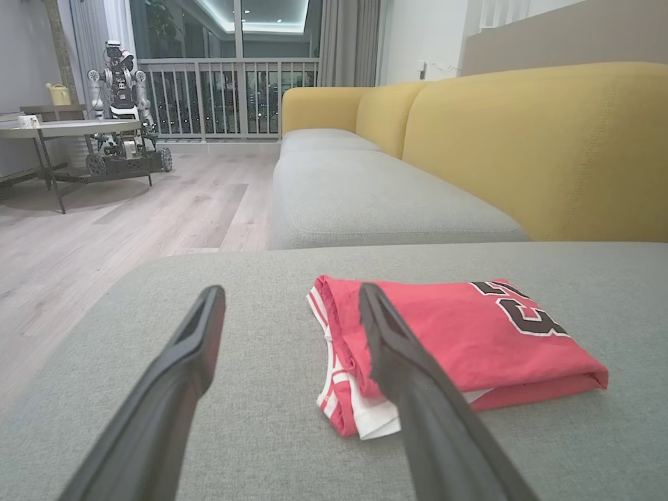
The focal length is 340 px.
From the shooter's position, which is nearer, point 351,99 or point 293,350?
point 293,350

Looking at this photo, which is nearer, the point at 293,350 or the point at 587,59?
the point at 293,350

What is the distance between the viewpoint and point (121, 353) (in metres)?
0.294

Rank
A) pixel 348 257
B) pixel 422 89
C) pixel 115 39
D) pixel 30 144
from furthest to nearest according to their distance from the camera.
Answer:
pixel 115 39
pixel 30 144
pixel 422 89
pixel 348 257

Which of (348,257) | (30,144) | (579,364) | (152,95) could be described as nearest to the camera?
(579,364)

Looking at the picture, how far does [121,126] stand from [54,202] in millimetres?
660

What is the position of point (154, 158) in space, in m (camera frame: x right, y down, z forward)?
(-1.536, -0.793, 2.779)

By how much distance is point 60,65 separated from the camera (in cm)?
267.5

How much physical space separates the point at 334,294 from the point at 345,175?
834mm

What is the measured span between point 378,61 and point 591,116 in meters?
3.341

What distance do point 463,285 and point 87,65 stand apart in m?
4.331

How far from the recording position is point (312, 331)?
0.331m

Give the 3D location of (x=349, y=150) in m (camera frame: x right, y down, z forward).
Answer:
(0.068, -0.458, 1.604)

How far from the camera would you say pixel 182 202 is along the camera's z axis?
205.6 centimetres

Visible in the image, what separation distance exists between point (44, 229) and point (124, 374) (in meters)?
1.795

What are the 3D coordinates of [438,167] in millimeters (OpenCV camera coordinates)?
(393, -315, 1363)

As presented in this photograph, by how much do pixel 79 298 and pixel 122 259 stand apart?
11.77 inches

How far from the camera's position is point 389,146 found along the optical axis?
6.420ft

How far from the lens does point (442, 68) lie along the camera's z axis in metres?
2.093

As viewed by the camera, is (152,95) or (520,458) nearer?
(520,458)

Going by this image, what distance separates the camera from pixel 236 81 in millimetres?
3778

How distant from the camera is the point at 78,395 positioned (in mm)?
248

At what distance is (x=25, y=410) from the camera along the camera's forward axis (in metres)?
0.240
